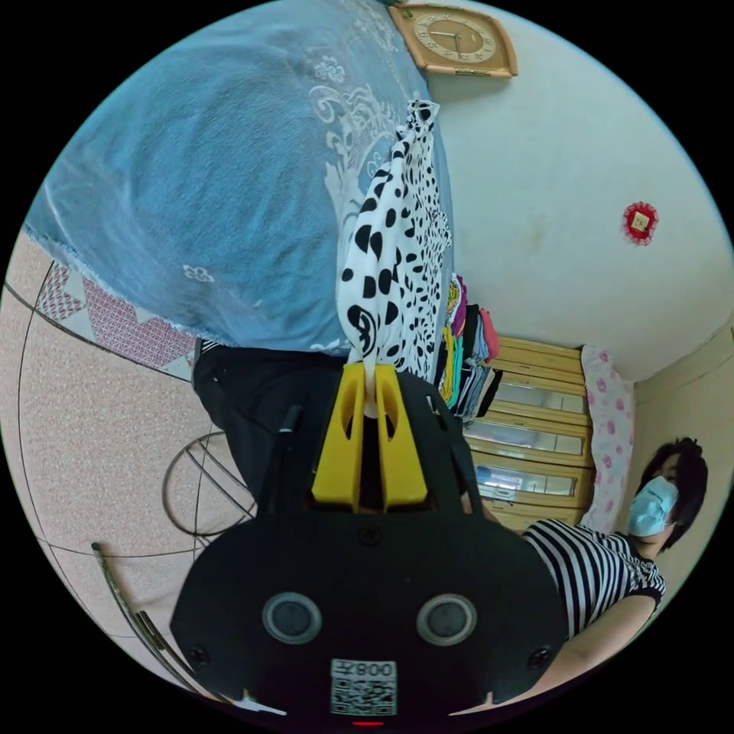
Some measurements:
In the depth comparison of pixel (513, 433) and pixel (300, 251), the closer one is pixel (300, 251).
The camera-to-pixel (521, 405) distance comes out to 182.0 centimetres.
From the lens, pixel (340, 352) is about 29.0 centimetres away.
